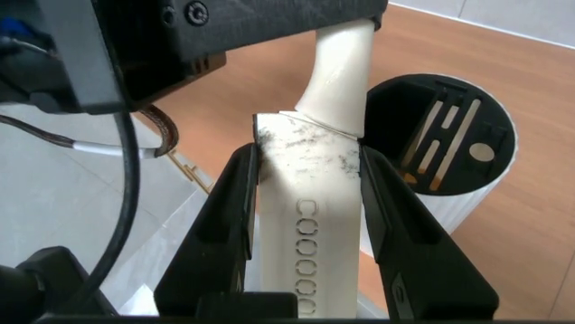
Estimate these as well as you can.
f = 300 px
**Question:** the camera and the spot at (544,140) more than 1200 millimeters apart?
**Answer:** No

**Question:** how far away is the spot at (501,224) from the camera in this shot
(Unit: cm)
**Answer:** 41.6

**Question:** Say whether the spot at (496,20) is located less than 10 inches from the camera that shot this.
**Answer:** No

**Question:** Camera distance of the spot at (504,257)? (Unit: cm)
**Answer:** 39.3

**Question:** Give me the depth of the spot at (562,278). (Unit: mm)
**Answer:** 370

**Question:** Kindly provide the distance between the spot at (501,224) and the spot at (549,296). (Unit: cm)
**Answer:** 9.5

